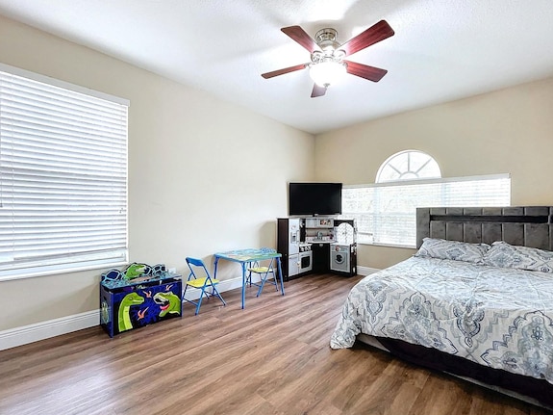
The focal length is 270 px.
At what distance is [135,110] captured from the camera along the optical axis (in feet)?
10.5

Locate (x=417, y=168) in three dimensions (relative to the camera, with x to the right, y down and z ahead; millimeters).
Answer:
(2335, -633, 4410)

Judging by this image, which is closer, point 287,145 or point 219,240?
point 219,240

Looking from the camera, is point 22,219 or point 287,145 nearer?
point 22,219

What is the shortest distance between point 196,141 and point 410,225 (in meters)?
3.60

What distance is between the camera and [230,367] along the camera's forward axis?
2.16 metres

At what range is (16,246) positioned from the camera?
2.50 m

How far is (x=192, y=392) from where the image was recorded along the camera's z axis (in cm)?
188

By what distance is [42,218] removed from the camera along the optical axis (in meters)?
2.62

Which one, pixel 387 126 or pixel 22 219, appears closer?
pixel 22 219

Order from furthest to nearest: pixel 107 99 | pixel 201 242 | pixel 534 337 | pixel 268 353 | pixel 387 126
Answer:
pixel 387 126 → pixel 201 242 → pixel 107 99 → pixel 268 353 → pixel 534 337

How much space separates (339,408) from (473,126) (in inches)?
157

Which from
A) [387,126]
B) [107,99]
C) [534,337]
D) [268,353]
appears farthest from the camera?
[387,126]

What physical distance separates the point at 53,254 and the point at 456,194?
503 centimetres

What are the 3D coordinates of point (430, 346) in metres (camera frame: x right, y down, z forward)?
(1.18, 1.06, 2.04)

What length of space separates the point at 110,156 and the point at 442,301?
11.4 ft

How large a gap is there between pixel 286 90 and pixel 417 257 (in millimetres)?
2918

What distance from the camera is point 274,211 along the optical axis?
492 centimetres

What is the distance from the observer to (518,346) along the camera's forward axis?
1713 mm

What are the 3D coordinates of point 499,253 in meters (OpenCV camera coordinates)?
(2.69, 0.56, 3.19)

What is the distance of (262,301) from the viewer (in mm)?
3638

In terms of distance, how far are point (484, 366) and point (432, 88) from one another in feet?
10.6

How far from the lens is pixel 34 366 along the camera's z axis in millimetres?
2198
